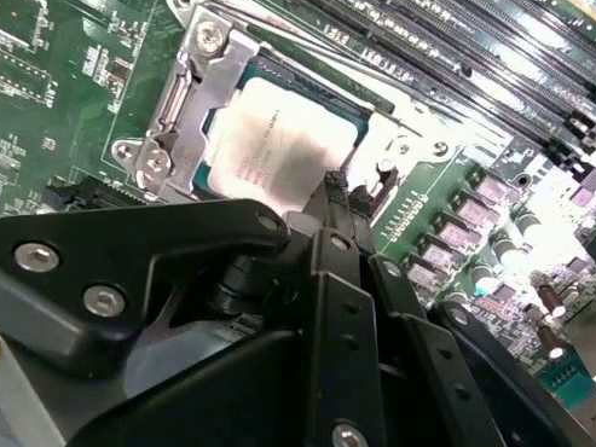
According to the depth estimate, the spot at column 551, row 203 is 169 mm from the camera.
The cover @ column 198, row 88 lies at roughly 151 mm from the camera.
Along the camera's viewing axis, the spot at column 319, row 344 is 77 mm out.
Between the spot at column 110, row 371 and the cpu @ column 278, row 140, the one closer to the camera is the spot at column 110, row 371.
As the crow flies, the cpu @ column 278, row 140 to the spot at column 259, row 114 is 10 mm.
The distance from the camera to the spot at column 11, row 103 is 165 mm.
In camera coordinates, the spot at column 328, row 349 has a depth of 77 mm.
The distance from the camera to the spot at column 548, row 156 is 154 mm.
